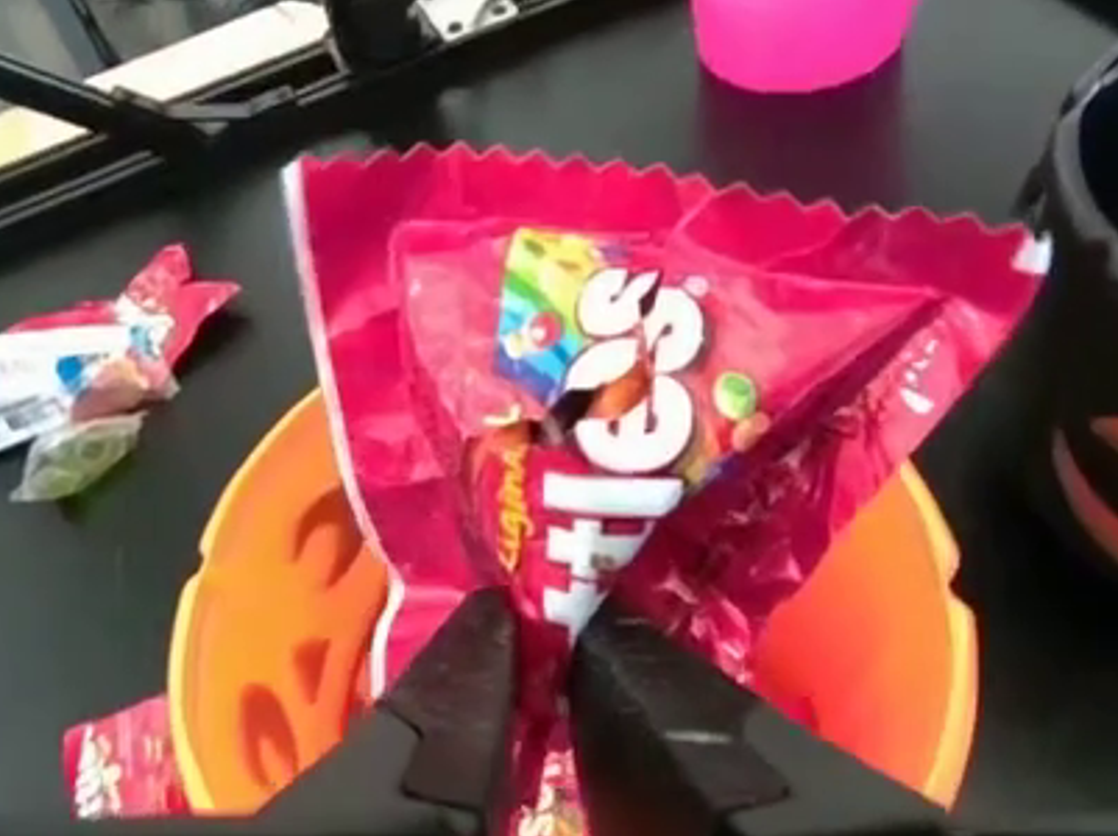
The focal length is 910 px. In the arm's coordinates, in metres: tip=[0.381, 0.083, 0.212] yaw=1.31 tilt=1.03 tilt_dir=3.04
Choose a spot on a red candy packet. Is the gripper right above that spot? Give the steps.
Red candy packet: pixel (648, 374)
Spot straight below the gripper: (540, 636)
Gap right in the picture: about 0.017 m
Gap up in the picture: about 0.013 m
Picture right, in the arm's axes = (cos(yaw), sin(yaw)) = (cos(1.31), sin(1.31)) = (0.258, 0.966)
Picture up, in the arm's axes = (-sin(yaw), cos(yaw)) = (-0.966, 0.258)
Move = gap right * picture right + gap up * picture up = 0.017 * (0.258, 0.966) + 0.013 * (-0.966, 0.258) = (-0.008, 0.020) m
New position = tip + move = (0.381, 0.083) + (-0.008, 0.020) = (0.373, 0.103) m
Distance to move = sqrt((-0.008)^2 + 0.020^2) = 0.022 m
Lined up (within 0.02 m)? 0.022 >= 0.02, so no
